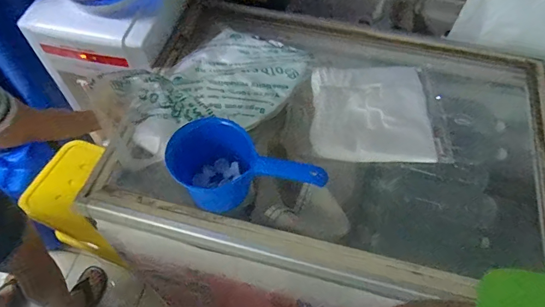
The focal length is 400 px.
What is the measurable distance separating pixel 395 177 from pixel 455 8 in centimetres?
58.7

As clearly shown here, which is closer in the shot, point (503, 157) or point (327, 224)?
point (327, 224)

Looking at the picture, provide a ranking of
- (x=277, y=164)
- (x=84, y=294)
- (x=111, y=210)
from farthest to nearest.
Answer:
1. (x=84, y=294)
2. (x=111, y=210)
3. (x=277, y=164)

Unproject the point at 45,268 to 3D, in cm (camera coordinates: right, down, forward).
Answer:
(-68.0, 34.5, 119.1)

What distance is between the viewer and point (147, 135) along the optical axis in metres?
0.805

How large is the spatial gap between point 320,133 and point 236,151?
0.207 m

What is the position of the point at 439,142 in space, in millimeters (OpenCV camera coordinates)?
(366, -24, 868)

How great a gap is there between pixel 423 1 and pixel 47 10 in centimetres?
108.2

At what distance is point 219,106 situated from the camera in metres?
0.810

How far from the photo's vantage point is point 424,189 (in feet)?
3.572

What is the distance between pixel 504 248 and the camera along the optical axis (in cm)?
106.4

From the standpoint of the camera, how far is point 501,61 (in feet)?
3.401

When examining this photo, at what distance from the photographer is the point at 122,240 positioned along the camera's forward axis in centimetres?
86.0

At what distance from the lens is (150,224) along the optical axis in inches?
29.71

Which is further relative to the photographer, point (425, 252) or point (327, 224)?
point (425, 252)

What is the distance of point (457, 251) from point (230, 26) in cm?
85.9

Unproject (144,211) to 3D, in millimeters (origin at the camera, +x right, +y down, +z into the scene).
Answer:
(-242, 109, 752)

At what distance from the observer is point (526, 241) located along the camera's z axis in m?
1.081

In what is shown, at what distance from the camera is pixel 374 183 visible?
1128 mm

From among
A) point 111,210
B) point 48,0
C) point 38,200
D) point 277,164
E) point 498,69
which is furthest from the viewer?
point 38,200

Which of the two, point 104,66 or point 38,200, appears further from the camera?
point 38,200

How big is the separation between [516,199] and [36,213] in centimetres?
142.5

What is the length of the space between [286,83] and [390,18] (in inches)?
23.17
